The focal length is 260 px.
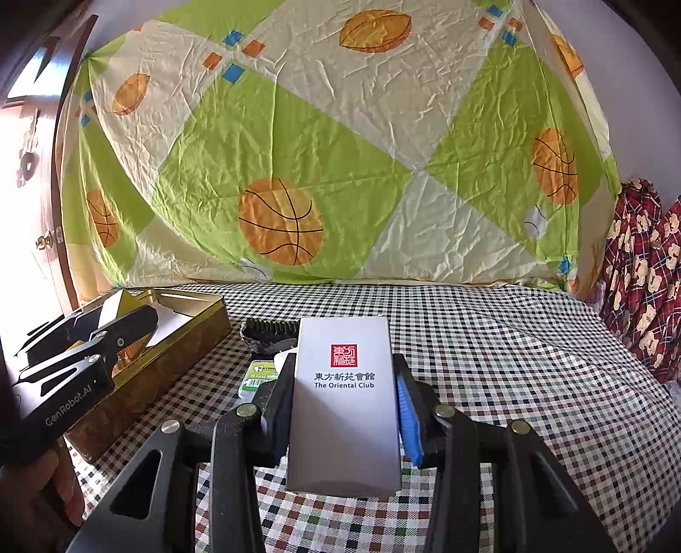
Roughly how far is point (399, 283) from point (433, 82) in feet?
1.249

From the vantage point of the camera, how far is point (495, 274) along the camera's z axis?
0.437 meters

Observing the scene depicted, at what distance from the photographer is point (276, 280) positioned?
50.2cm

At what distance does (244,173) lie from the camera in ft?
1.310

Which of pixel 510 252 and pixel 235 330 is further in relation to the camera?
pixel 510 252

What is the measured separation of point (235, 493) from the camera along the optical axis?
0.043 m

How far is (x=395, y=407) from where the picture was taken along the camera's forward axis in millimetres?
88

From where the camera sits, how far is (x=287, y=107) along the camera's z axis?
0.355 metres

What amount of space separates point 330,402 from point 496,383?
0.219 metres

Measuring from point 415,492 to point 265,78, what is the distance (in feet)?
1.907

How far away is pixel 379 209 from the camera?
41.5 cm

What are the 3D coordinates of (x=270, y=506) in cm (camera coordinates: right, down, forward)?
(-4.8, 14.1, 12.5)

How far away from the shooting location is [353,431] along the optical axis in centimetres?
8.2

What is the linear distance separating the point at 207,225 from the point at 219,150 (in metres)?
0.145

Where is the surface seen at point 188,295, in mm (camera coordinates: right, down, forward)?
(-246, 3, 362)

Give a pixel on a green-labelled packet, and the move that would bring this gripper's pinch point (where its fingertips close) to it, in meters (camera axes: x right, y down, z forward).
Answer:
[260,374], offset (-0.077, 0.038, 0.093)

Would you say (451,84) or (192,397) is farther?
(451,84)
